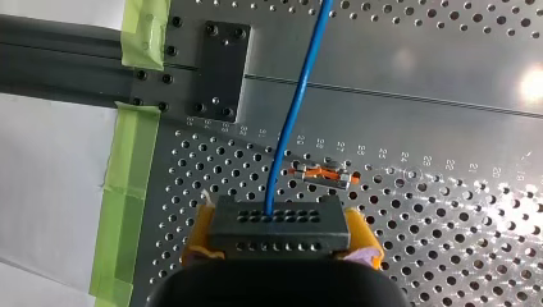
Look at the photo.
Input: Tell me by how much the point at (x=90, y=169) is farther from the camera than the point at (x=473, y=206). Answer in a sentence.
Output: The point at (x=90, y=169) sits 8.0 centimetres further back.
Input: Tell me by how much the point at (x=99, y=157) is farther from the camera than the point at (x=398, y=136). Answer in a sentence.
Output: The point at (x=99, y=157) sits 6.5 centimetres further back.
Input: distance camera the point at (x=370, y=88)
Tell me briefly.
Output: About 37.0 centimetres.
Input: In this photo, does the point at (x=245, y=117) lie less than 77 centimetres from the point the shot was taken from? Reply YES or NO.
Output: YES
